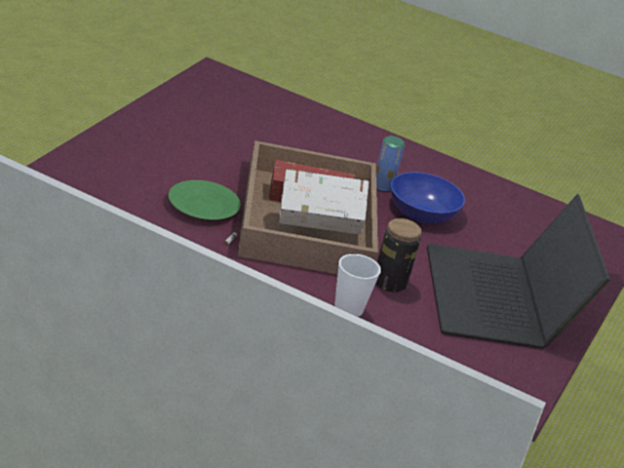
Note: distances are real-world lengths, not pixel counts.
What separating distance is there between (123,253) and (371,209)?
67.0 cm

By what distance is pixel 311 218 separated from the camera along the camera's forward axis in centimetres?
302.2

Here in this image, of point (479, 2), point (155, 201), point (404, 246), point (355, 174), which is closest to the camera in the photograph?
point (404, 246)

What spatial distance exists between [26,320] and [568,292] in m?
1.169

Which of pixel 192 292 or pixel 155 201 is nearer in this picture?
pixel 192 292

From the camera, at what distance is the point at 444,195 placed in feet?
10.914

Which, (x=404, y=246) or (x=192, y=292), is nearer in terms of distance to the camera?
(x=192, y=292)

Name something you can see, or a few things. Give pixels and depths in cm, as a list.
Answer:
- can (388,162): 329.5 cm
- bowl (426,197): 333.5 cm

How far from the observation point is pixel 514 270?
313.1cm

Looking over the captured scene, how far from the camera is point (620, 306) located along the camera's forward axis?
461.9cm

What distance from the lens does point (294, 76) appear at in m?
5.624

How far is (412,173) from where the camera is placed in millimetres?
3324

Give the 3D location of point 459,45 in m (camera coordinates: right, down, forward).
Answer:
(0.683, -0.872, 6.242)

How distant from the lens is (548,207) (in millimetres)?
3446

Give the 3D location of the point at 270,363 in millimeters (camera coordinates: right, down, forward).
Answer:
(-81, 253, 2646)

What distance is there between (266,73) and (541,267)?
2.722 meters

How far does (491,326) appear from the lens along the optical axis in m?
2.921

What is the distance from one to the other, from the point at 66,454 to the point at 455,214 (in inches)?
41.90
